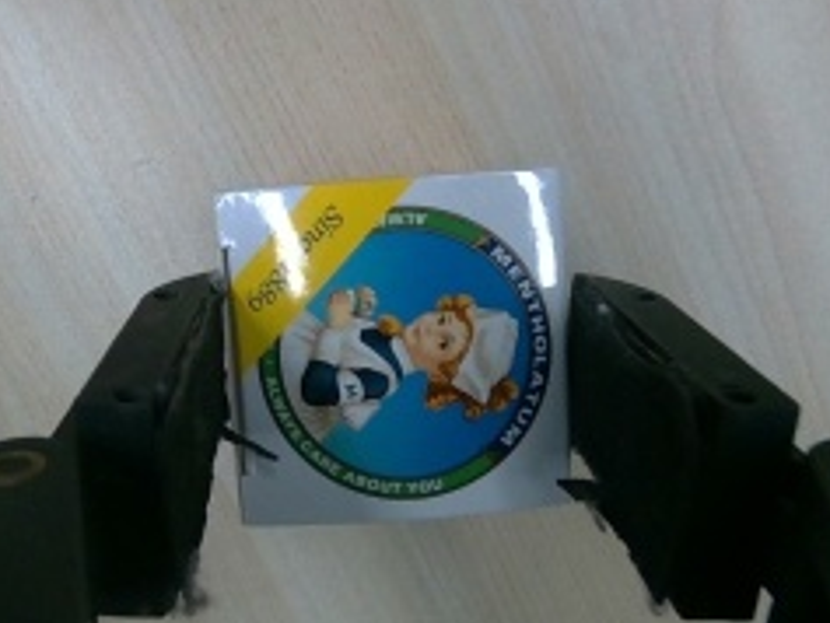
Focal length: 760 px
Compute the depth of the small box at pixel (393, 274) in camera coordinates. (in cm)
9.6 centimetres

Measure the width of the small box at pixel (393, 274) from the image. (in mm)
36 millimetres

